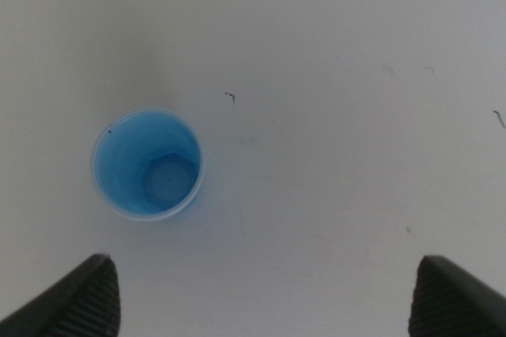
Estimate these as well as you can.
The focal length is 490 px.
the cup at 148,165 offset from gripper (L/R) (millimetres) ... 79 left
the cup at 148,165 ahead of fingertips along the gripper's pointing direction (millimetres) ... 252
